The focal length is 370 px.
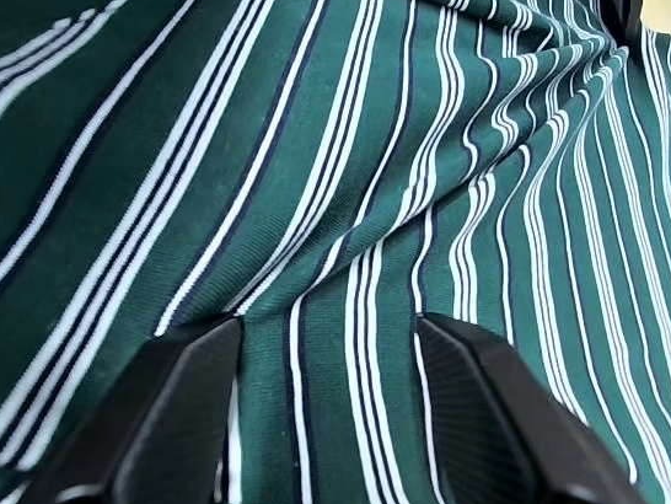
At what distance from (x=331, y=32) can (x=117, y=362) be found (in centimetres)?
13.1

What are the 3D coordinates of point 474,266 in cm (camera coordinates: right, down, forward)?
(5.1, 0.5, 13.7)

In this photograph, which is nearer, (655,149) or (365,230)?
(365,230)

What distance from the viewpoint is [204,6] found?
0.124 m

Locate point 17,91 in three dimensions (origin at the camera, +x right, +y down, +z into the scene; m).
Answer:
(-0.074, -0.037, 0.089)

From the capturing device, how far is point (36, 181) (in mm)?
86

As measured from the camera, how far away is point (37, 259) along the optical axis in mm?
81

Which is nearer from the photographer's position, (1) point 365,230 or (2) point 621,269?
(1) point 365,230

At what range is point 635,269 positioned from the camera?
17.5 cm

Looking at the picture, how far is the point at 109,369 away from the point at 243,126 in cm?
7.2

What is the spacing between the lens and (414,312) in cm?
11.5

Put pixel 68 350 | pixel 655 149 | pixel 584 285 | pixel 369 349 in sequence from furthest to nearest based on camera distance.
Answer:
pixel 655 149
pixel 584 285
pixel 369 349
pixel 68 350

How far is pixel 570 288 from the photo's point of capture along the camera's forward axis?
15.5 cm

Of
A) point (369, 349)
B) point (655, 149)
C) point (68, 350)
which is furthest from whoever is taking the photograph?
point (655, 149)

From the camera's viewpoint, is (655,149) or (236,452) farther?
(655,149)

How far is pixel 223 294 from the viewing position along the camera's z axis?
9.2 cm

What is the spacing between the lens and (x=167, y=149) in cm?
9.6

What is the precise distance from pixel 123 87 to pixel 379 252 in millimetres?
83

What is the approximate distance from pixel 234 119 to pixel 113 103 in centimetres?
2.9

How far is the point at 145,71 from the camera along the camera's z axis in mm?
107

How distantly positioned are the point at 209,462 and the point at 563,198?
17.8 cm

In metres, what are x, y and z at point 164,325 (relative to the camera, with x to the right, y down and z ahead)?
(-0.042, 0.018, 0.089)

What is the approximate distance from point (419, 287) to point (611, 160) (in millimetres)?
157
